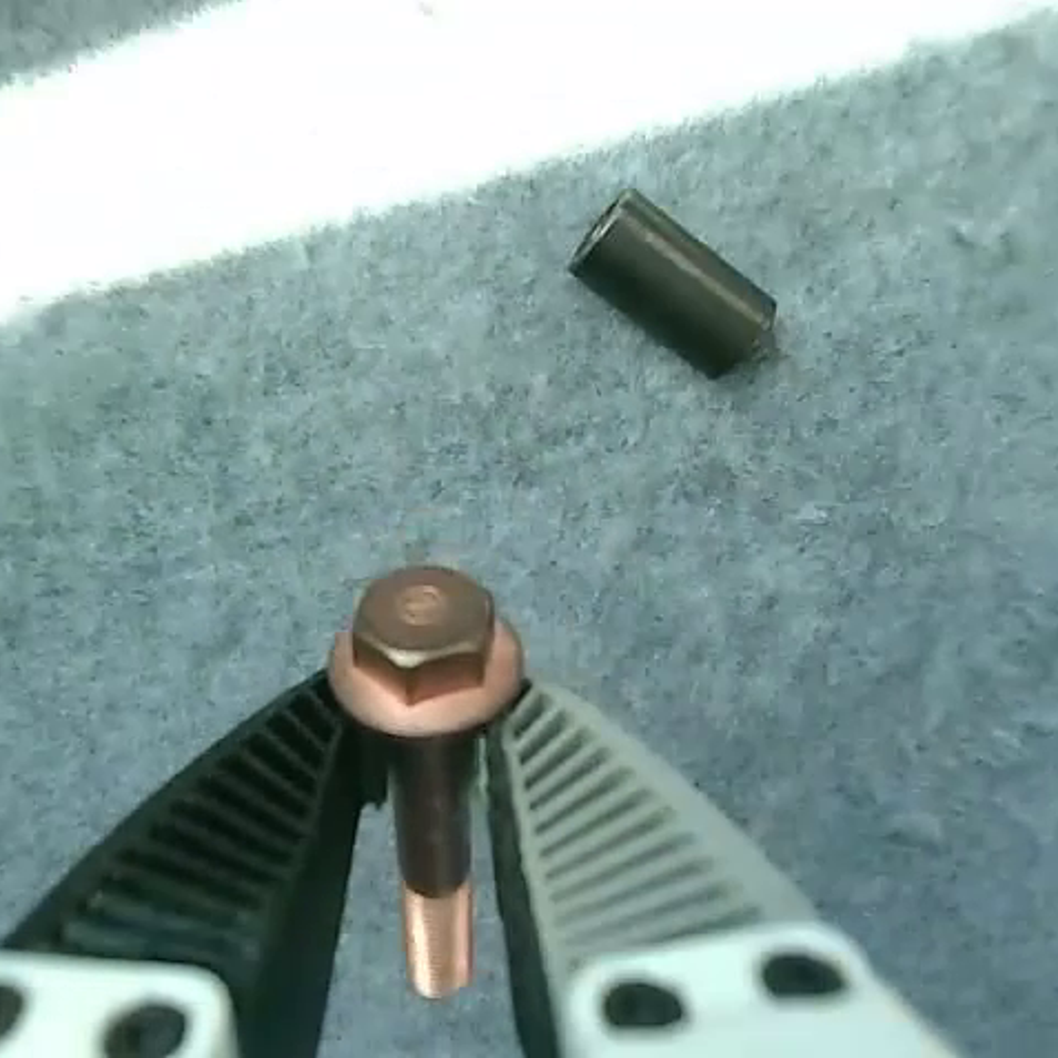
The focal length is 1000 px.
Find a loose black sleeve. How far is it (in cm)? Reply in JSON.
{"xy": [677, 280], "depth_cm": 17.1}
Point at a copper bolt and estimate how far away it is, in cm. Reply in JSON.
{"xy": [431, 746], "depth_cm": 11.2}
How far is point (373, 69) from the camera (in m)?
0.179
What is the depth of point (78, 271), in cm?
19.5
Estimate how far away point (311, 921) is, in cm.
9.6
